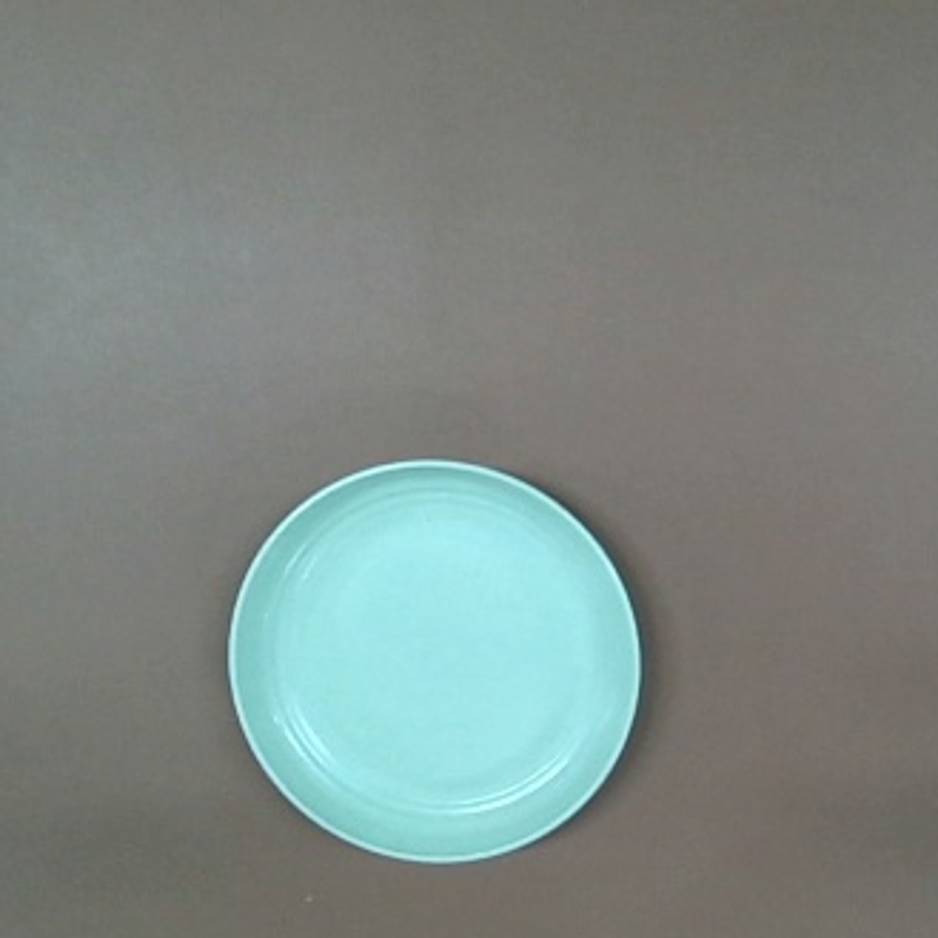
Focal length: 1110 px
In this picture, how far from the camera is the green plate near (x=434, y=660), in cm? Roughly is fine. Approximately 55 cm
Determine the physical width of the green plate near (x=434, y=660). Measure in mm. Approximately 200 mm
